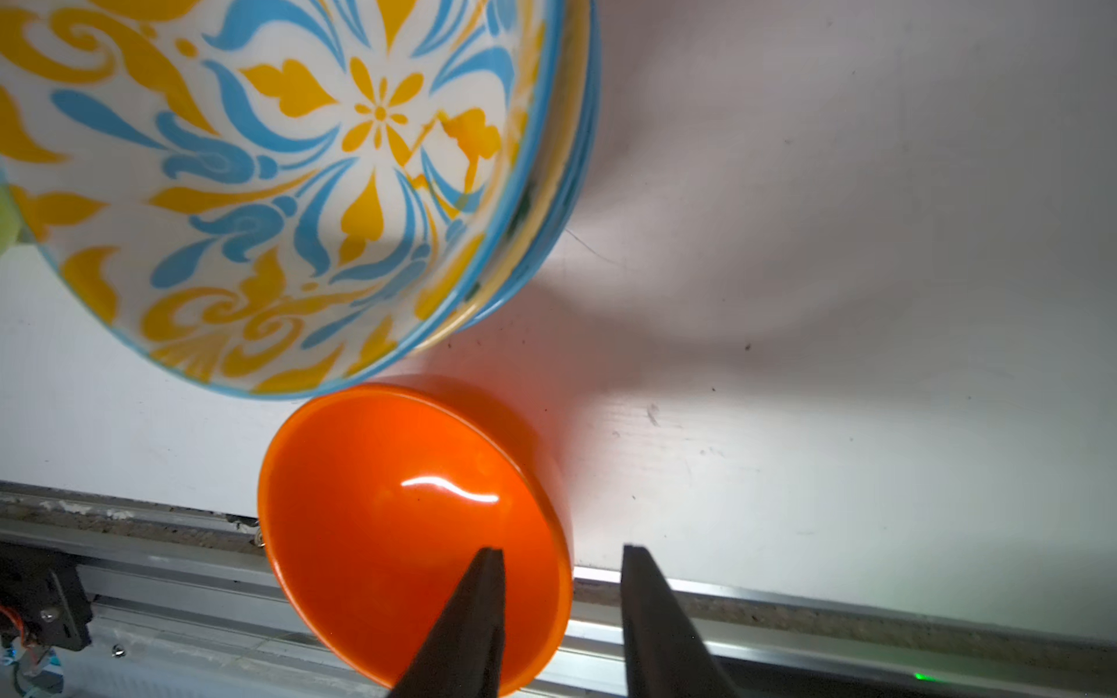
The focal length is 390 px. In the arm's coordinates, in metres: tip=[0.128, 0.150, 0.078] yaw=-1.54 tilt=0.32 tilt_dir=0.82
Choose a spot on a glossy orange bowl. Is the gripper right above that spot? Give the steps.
Glossy orange bowl: at (405, 476)
Spot straight below the gripper: (574, 524)
Error right in the image ≈ -0.078 m
Error up in the image ≈ -0.016 m, ignoring height (the point only appears above the landing spot because of the viewpoint)
Image right, in the arm's axes = (cos(yaw), sin(yaw)) = (cos(-1.54), sin(-1.54)) = (0.031, -1.000)
Image up, in the arm's axes = (-sin(yaw), cos(yaw)) = (1.000, 0.031)
Move = error right · image right + error up · image up = -0.078 · (0.031, -1.000) + (-0.016) · (1.000, 0.031) = (-0.018, 0.078) m
New position = tip + move = (0.128, 0.150) + (-0.018, 0.078) = (0.110, 0.228) m
Length of the move = √((-0.018)² + 0.078²) = 0.080 m
Lined up (within 0.02 m)? 0.080 ≥ 0.02, so no
